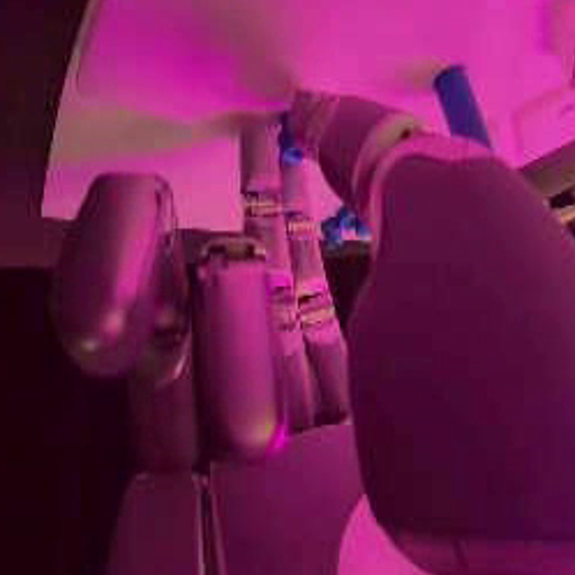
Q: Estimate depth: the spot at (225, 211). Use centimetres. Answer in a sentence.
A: Along the camera's viewing axis, the spot at (225, 211) is 21.9 centimetres out.
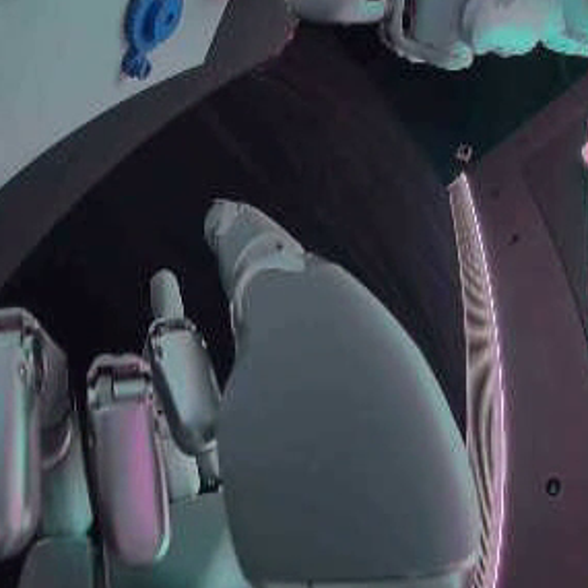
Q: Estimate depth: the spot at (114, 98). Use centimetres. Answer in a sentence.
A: Along the camera's viewing axis, the spot at (114, 98) is 19.5 centimetres out.
